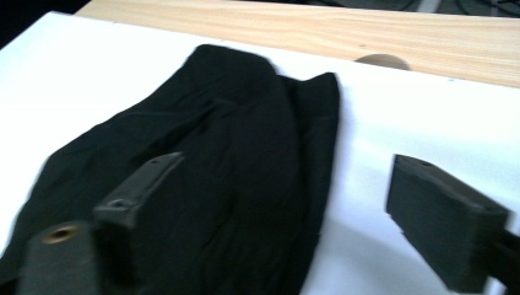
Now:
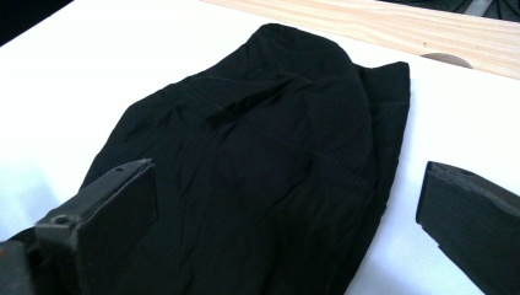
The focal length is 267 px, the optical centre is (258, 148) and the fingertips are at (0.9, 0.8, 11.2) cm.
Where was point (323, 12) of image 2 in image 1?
[262, 24]
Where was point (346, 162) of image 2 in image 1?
[268, 195]
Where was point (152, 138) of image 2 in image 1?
[77, 188]
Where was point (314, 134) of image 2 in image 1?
[239, 165]
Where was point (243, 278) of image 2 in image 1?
out of view
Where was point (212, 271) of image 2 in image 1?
out of view
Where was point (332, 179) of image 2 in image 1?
[255, 216]
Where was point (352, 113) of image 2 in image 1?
[276, 137]
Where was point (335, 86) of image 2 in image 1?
[262, 107]
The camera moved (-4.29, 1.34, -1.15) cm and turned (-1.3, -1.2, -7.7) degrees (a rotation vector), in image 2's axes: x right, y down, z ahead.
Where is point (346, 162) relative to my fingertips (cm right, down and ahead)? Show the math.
Match in image 1: (268, 195)
Lens distortion: small
With the camera's turn undone = (268, 195) rotated by (1.3, 1.2, 7.7) degrees = (268, 190)
Disparity in x = 268 - 346 = -78 px
Pixels from centre = 268 - 258 = 10 px
Depth = (focal length * move right - pixels from centre * move ahead) / disparity = (267 * (-4.29) - 10 * (-1.15)) / (-78) = (-1145.43 - (-11.5)) / (-78) = -1133.93 / (-78) = 14.5 cm
Right of the camera = (x - centre x) * depth / focal length = (346 - 258) * 14.5 / 267 = 4.8 cm
Down from the camera = (y - centre y) * depth / focal length = (162 - 148) * 14.5 / 267 = 0.8 cm
Offset = (right, down, depth) - fingertips = (4.8, 0.8, 14.5) - (0.9, 0.8, 11.2) = (3.9, 0.0, 3.3) cm
Between the fingers? no
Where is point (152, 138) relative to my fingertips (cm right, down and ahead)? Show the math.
Match in image 1: (77, 188)
Lens distortion: small
With the camera's turn undone = (77, 188) rotated by (1.3, 1.2, 7.7) degrees = (82, 158)
Disparity in x = 82 - 152 = -70 px
Pixels from centre = 82 - 258 = -176 px
Depth = (focal length * move right - pixels from centre * move ahead) / disparity = (267 * (-4.29) - (-176) * (-1.15)) / (-70) = (-1145.43 - 202.4) / (-70) = -1347.83 / (-70) = 19.3 cm
Right of the camera = (x - centre x) * depth / focal length = (152 - 258) * 19.3 / 267 = -7.7 cm
Down from the camera = (y - centre y) * depth / focal length = (138 - 148) * 19.3 / 267 = -0.7 cm
Offset = (right, down, depth) - fingertips = (-7.7, -0.7, 19.3) - (0.9, 0.8, 11.2) = (-8.6, -1.5, 8.1) cm
Between the fingers? no
